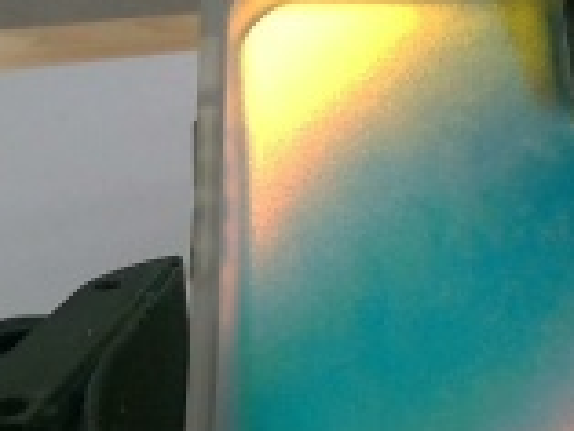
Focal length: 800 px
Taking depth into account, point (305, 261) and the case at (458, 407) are 0.9 inches apart.
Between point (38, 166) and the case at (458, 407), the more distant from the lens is point (38, 166).
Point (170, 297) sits 3.5 inches from the camera.
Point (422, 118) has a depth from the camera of 3.8 inches.
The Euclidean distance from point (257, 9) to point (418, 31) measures 0.8 inches.
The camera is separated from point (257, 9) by 4.1 inches.
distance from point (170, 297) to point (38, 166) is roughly 10.0 inches
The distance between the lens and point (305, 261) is 3.6 inches.
